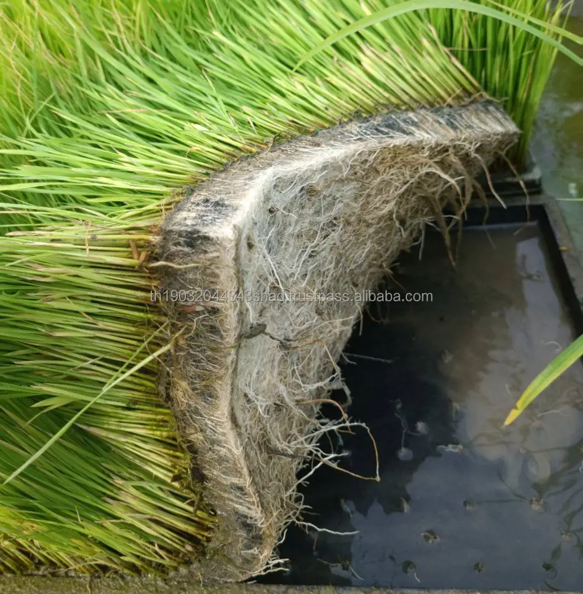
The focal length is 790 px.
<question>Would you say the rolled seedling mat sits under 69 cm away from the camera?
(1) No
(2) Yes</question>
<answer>(2) Yes</answer>
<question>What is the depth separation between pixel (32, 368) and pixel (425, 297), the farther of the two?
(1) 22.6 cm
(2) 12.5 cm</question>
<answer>(2) 12.5 cm</answer>
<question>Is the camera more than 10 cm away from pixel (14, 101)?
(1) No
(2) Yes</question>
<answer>(2) Yes</answer>
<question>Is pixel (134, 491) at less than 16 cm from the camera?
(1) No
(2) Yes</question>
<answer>(1) No</answer>
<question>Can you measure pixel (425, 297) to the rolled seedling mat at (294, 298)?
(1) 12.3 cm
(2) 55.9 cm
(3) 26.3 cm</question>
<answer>(1) 12.3 cm</answer>
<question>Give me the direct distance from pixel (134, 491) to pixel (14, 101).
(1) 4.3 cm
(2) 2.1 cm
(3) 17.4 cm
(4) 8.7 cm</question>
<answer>(3) 17.4 cm</answer>
